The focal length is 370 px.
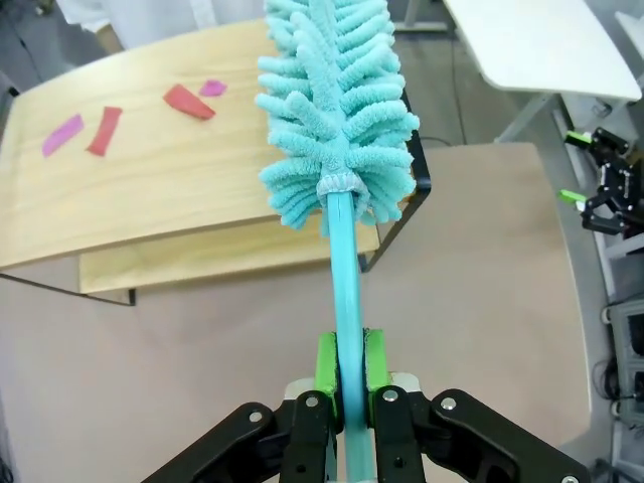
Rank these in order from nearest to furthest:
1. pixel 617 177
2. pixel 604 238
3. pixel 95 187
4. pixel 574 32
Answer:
pixel 95 187 < pixel 617 177 < pixel 574 32 < pixel 604 238

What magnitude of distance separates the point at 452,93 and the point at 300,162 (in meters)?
1.859

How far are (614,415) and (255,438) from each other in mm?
2170

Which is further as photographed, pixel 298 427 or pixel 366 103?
pixel 366 103

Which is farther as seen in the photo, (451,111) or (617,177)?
(451,111)

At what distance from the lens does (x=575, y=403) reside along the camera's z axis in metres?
0.534

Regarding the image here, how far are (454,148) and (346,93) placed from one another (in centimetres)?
57.7

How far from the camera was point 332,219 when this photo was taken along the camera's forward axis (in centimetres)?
12.9

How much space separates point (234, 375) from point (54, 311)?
0.381 m

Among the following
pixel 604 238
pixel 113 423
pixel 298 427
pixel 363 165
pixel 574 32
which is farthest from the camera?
pixel 604 238

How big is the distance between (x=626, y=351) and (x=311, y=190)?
1.857 m

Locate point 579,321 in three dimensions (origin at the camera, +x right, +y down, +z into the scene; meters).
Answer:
(0.481, 0.139, 0.570)

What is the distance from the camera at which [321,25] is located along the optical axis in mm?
131

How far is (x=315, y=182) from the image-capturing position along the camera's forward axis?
138 millimetres

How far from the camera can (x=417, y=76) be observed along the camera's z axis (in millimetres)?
1712

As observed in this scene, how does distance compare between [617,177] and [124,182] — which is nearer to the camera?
[124,182]

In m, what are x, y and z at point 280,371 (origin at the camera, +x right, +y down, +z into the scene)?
(-0.072, 0.193, 0.545)

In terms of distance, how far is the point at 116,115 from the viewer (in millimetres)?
266

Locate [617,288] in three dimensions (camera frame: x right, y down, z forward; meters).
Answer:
(1.492, 0.205, 1.441)

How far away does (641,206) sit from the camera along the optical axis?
0.356 meters

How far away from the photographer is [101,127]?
263 millimetres

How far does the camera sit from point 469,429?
0.273ft

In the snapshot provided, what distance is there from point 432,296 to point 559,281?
26.6cm
